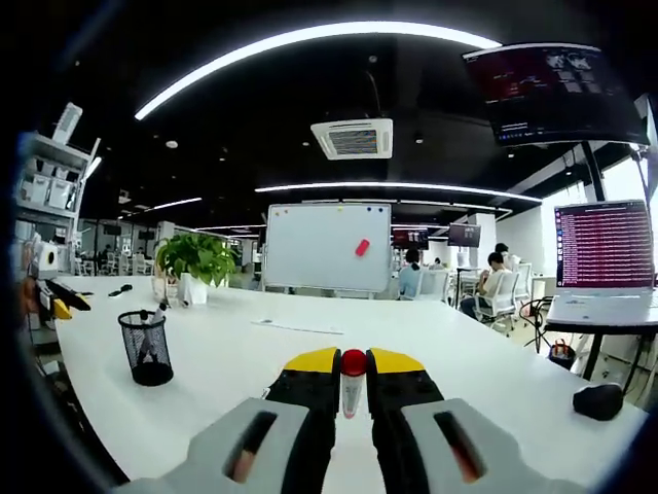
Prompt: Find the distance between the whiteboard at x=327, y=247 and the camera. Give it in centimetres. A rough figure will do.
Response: 149 cm

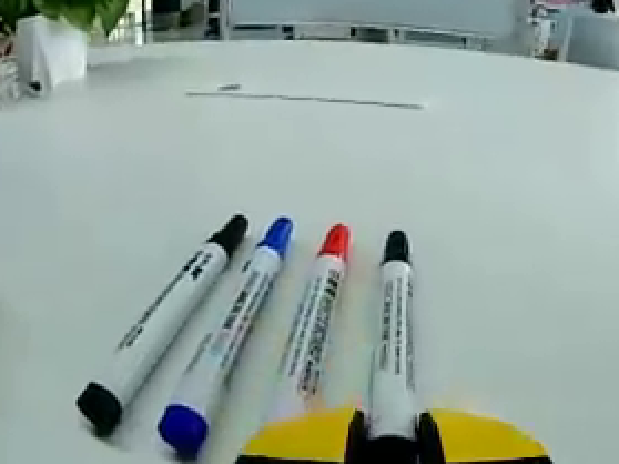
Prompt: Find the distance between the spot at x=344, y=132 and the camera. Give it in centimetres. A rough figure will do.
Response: 40 cm

